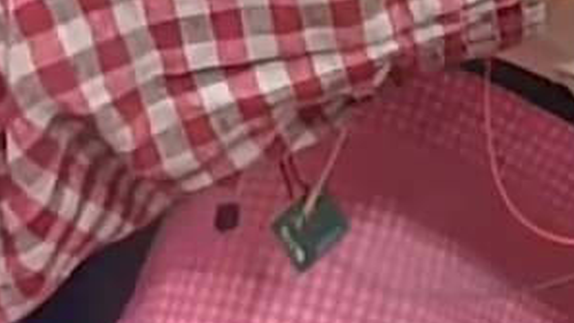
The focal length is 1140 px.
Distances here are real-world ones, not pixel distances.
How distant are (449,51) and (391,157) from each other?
0.790ft

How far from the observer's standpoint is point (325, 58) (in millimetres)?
216

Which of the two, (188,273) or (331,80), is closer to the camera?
(331,80)

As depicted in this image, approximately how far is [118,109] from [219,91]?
0.02 m

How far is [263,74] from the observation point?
0.714 ft

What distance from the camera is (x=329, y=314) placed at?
1.467ft

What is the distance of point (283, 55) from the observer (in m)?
0.21

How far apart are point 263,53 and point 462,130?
27.4 cm

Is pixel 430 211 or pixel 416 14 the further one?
pixel 430 211

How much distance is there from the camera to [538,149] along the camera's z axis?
490 millimetres

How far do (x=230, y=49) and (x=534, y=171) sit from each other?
0.989 ft

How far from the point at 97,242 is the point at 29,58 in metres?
0.05

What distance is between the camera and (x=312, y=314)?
0.45 m

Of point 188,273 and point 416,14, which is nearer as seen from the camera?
point 416,14

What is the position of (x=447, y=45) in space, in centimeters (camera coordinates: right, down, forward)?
(3.2, -2.3, 22.3)

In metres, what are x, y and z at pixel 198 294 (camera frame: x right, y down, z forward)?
(-0.035, 0.053, 0.455)

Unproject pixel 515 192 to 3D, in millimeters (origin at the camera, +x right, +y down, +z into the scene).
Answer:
(99, 13, 490)

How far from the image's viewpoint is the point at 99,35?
20.6cm

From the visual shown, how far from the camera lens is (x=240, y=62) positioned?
216mm

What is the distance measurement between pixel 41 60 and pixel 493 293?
0.33 metres

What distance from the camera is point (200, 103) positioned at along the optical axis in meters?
0.22
